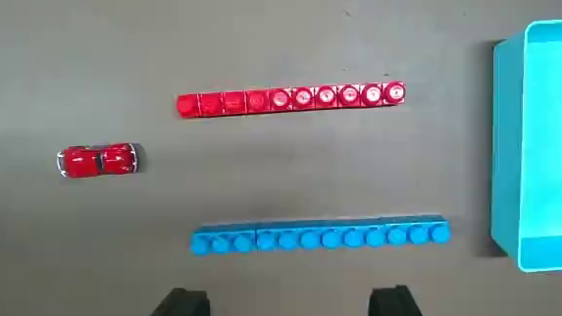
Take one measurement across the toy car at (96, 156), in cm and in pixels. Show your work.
Real span ~ 4.1 cm
Opposite edges: (96, 147), (98, 175)
Apparent span = sqrt((98 - 96)**2 + (175 - 147)**2) = 28 px
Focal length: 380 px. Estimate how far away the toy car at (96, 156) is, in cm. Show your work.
Distance = focal length * real span / apparent span = 380 * 4.1 / 28 = 55.6 cm
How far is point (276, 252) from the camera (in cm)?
60.0
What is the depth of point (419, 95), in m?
0.559
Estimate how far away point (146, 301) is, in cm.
61.4
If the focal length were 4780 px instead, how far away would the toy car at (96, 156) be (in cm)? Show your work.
Distance = focal length * real span / apparent span = 4780 * 4.1 / 28 = 699.9 cm
